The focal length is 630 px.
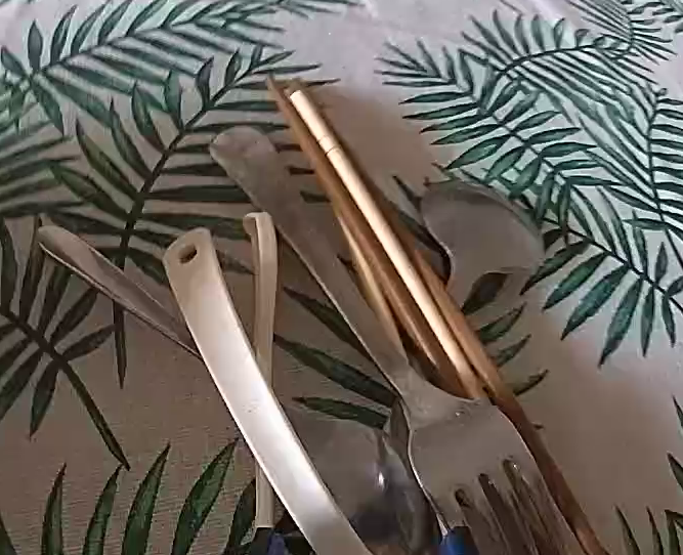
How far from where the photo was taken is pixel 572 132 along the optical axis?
10.06 inches

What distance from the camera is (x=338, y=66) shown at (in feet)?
0.81

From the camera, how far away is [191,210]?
191mm

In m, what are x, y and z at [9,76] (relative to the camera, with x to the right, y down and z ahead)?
(-0.129, -0.084, 0.216)

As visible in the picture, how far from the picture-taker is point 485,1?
12.19 inches

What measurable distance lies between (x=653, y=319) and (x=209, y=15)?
21.5cm

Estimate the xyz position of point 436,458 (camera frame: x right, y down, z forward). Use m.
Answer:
(0.022, 0.042, 0.142)

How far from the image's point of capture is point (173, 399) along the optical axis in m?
0.16

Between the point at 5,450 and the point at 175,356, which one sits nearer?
the point at 5,450

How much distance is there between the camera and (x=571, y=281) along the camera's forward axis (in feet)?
0.67

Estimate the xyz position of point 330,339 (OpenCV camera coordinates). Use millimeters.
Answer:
(-3, 17, 174)

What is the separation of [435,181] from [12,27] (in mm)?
193

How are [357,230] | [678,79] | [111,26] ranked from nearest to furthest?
[357,230], [111,26], [678,79]

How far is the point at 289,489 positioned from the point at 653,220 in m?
0.19

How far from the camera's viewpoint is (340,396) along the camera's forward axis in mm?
165

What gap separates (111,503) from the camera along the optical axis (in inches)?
5.39

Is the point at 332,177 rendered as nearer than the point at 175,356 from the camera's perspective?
No

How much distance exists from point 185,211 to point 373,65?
0.357 feet

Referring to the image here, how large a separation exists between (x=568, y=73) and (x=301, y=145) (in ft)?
0.52

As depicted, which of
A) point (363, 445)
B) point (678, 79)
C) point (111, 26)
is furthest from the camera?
point (678, 79)

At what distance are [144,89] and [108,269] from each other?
8.0 centimetres

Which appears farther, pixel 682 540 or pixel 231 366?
pixel 682 540

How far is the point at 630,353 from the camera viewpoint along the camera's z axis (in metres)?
0.19
